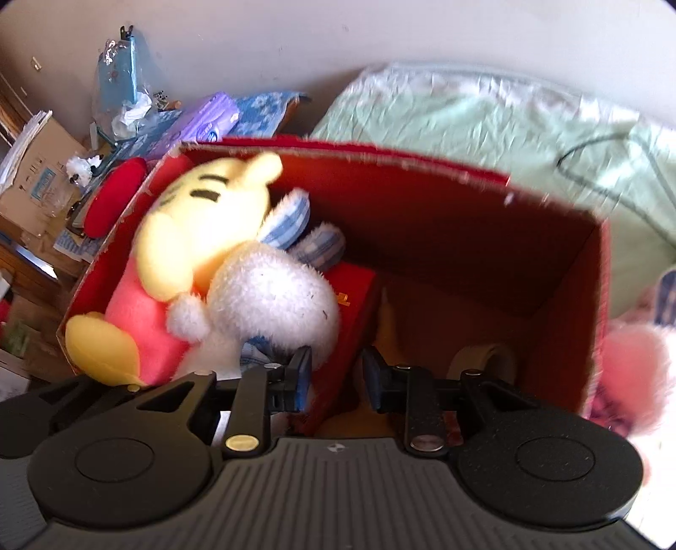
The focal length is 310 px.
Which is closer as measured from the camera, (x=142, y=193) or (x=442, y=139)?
(x=142, y=193)

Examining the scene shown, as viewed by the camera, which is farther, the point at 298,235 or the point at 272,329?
the point at 298,235

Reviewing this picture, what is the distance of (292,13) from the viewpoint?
395 millimetres

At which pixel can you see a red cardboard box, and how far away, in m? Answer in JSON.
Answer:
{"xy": [465, 220], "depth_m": 0.151}

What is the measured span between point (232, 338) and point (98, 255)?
0.451 feet

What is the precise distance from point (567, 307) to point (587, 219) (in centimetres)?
4.5

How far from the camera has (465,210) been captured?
14.5 centimetres

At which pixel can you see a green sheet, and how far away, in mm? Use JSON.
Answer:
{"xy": [465, 119], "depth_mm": 329}

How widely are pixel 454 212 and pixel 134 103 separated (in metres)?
0.816

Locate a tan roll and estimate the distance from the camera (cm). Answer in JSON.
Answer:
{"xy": [486, 360], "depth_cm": 17.0}

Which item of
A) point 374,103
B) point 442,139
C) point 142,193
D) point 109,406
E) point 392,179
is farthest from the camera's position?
point 374,103

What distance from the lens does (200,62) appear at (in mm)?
549

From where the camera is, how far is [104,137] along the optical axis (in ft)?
2.023

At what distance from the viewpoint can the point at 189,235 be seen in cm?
14.2

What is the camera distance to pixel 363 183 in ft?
0.549

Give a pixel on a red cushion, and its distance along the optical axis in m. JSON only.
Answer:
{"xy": [118, 195], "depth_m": 0.415}

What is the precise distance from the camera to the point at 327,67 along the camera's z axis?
484 mm

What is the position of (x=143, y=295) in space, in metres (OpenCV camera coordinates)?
(-0.102, 0.011, 0.142)

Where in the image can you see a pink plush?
[634,372]

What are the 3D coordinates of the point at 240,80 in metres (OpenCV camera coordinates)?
(-0.215, -0.426, 0.573)

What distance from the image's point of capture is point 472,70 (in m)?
0.361

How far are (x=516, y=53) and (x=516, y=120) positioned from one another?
0.132 metres

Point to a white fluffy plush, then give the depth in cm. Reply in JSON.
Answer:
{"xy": [275, 301], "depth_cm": 14.0}
